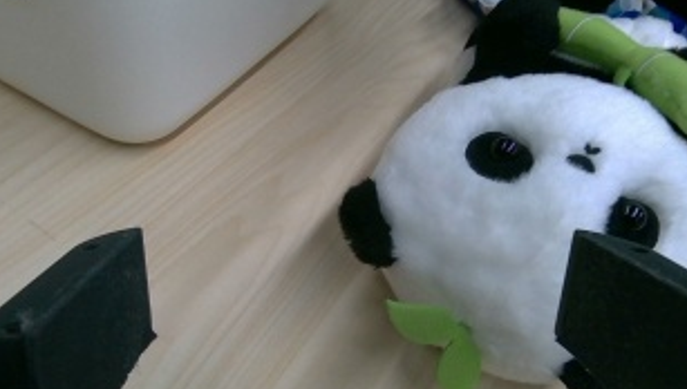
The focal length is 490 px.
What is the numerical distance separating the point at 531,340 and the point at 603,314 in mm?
89

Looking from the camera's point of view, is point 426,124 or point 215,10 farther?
point 215,10

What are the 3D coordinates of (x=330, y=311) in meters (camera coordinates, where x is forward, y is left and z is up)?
(0.233, 0.007, -0.057)

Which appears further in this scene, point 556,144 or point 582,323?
point 556,144

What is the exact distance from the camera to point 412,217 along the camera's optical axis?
0.619ft

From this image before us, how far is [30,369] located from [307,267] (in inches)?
7.54

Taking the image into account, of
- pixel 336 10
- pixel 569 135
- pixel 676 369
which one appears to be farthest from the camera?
pixel 336 10

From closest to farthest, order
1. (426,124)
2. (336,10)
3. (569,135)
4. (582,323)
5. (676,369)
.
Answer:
(676,369) < (582,323) < (569,135) < (426,124) < (336,10)

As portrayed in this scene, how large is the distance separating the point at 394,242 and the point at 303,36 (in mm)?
238

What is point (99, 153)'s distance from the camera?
0.268 m

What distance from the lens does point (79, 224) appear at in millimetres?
236

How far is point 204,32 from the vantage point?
10.05 inches

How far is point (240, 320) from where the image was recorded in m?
0.221

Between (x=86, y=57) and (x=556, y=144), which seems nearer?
(x=556, y=144)

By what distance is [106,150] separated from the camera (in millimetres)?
269

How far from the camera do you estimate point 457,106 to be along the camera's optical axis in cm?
20.1

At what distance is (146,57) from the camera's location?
227mm

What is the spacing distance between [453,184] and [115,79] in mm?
166

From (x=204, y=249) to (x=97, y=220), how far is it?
5.7 cm

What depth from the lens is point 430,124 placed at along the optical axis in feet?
0.662

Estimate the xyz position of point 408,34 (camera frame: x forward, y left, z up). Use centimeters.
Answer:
(40.8, -5.2, 13.0)

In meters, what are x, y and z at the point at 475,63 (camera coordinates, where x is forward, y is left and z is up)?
(0.243, -0.063, 0.063)

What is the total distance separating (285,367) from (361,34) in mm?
277
